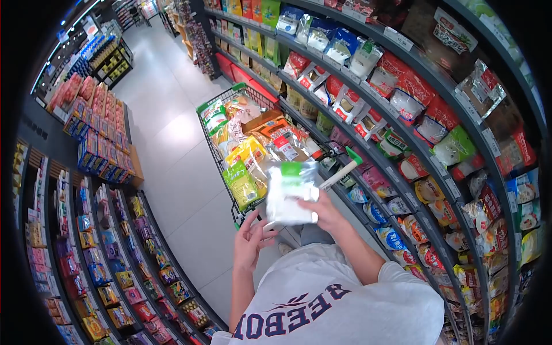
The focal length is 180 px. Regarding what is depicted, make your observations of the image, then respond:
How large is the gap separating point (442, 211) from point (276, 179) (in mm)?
941

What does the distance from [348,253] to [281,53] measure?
122.5cm

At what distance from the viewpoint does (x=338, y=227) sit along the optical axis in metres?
0.418

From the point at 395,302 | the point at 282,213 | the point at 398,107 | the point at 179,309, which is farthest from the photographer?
the point at 179,309

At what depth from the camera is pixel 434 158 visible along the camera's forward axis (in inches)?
19.70

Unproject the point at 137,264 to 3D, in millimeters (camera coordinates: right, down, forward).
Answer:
(-1141, 662, 919)

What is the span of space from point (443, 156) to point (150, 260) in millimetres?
2045

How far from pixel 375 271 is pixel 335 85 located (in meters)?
0.922

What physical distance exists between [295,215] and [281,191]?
7.0cm

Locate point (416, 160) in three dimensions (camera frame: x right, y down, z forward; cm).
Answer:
(66.6, -10.0, 69.0)

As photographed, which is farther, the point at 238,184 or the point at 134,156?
the point at 134,156

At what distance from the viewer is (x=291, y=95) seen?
1183 millimetres

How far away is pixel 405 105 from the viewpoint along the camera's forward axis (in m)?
0.517

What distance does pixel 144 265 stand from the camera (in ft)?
3.120

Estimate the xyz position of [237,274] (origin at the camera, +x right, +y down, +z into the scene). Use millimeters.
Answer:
(-109, 230, 381)

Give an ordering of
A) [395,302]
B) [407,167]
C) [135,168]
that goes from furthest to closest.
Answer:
[135,168] > [407,167] > [395,302]

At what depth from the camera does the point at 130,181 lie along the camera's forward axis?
54.89 inches

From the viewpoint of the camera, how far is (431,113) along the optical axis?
46.5 cm

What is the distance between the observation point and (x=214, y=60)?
1703 mm

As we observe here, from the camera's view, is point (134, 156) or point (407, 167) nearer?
point (407, 167)

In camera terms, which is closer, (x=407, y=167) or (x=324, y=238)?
(x=324, y=238)

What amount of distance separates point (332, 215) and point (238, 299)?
321 mm

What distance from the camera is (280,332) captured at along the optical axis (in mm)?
218
